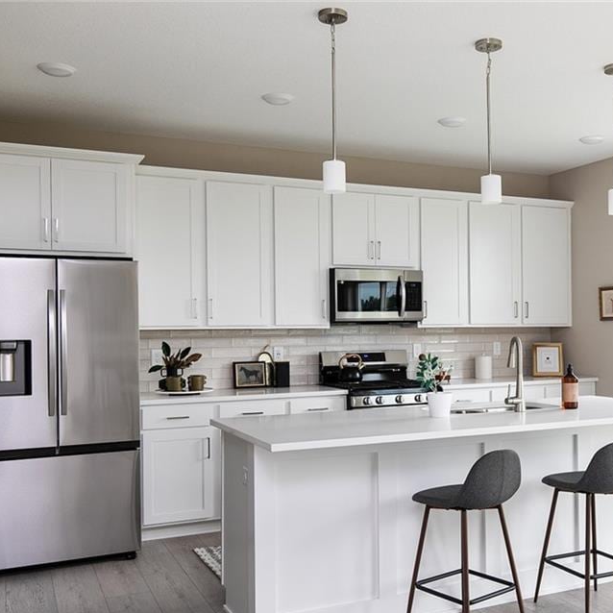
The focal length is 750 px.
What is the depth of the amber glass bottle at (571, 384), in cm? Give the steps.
Endpoints: (570, 364), (570, 409)
Actual size: about 23.3 cm
Size in the image = 409 - 364 = 45 px
Depth = focal length * actual size / size in the image = 750 * 23.3 / 45 = 388.3 cm
